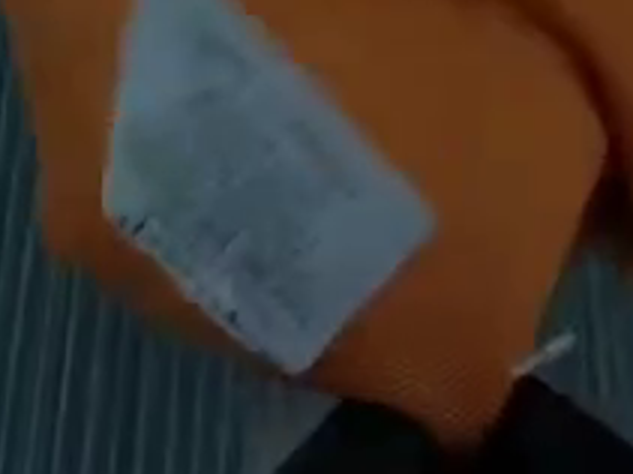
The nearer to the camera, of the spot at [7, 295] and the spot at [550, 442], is the spot at [550, 442].
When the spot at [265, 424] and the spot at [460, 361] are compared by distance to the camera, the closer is the spot at [460, 361].
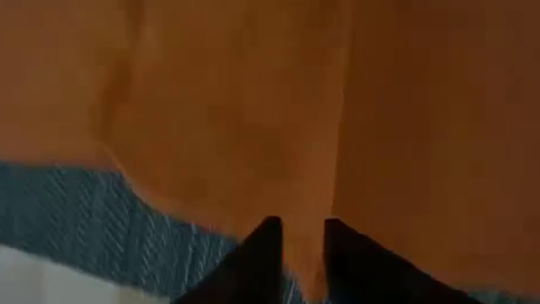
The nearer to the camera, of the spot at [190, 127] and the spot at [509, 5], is the spot at [509, 5].
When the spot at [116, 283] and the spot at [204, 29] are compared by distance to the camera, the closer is the spot at [204, 29].
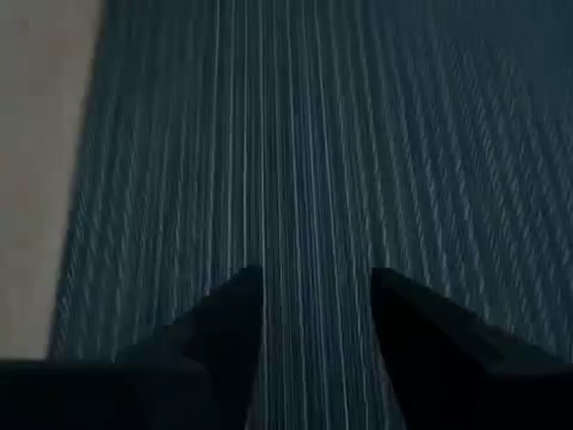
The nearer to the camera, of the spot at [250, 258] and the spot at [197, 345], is the spot at [197, 345].
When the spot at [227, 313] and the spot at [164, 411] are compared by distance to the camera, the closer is the spot at [164, 411].
